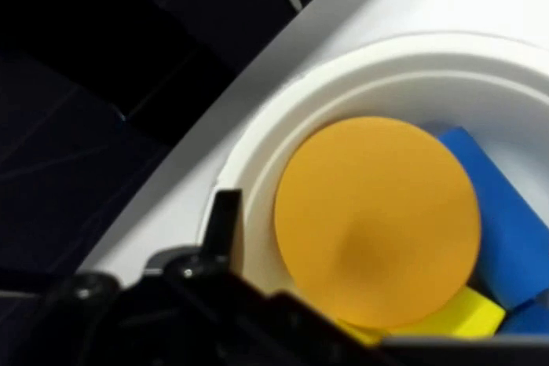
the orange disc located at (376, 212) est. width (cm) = 6.9
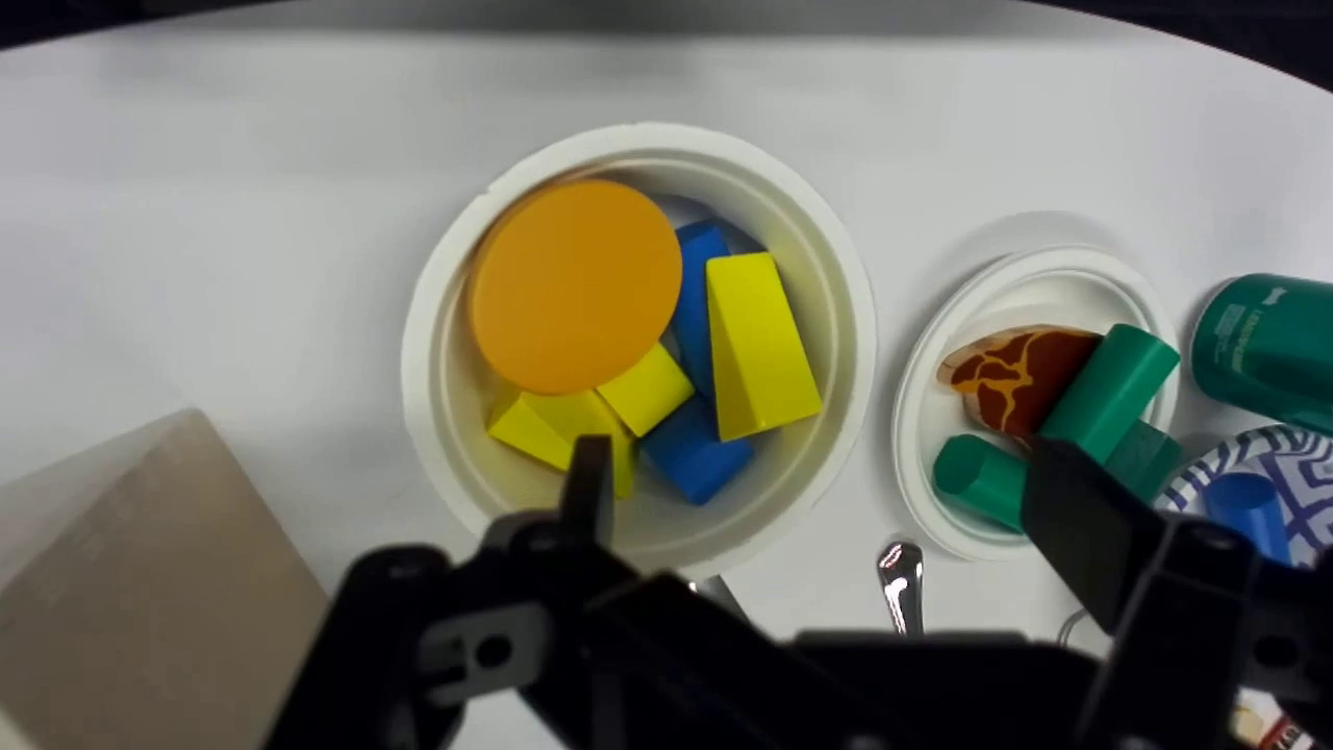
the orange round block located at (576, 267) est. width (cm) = 6.8
